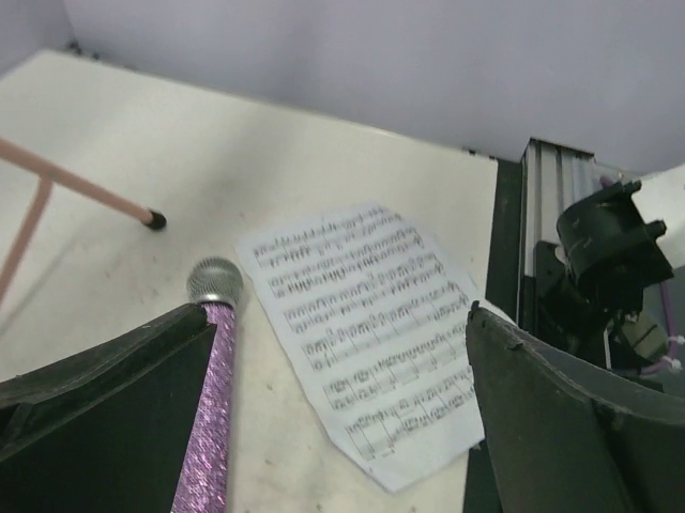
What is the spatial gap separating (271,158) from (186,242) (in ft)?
0.547

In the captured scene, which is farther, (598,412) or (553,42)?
(553,42)

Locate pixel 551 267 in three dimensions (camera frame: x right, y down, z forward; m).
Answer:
(0.231, 0.012, 0.505)

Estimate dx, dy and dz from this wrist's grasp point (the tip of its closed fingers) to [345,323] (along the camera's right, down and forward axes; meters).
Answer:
(0.005, 0.046, 0.299)

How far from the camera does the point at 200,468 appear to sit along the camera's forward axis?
321mm

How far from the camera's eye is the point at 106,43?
75.3cm

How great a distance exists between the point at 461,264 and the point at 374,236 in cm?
10.2

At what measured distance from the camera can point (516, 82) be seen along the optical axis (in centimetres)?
61.9

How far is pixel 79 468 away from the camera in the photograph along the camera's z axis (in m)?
0.080

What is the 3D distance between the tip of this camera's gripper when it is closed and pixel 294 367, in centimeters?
27.7

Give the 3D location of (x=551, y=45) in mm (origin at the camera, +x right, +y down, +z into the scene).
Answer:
(263, -265, 575)

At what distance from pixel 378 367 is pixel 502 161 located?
0.386 m

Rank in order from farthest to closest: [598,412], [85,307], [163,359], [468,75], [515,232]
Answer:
1. [468,75]
2. [515,232]
3. [85,307]
4. [163,359]
5. [598,412]

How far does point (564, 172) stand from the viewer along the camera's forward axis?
63.5 cm

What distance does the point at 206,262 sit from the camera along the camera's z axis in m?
0.423

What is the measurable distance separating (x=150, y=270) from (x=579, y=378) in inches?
17.74

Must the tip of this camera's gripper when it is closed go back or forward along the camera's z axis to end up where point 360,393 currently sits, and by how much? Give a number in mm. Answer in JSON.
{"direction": "forward", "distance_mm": 253}

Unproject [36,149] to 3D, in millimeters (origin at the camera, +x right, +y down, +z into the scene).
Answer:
(-373, -131, 569)

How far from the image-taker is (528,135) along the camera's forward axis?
0.666 m

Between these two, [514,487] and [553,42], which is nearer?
[514,487]

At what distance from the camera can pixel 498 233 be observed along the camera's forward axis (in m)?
0.551

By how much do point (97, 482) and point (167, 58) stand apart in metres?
0.783

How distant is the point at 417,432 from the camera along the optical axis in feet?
1.263

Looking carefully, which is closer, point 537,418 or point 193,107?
point 537,418

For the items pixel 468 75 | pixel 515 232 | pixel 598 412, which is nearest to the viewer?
pixel 598 412

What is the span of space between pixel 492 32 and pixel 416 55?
101mm

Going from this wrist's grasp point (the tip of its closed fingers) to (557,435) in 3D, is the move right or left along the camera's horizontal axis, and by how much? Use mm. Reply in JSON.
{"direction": "right", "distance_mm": 40}
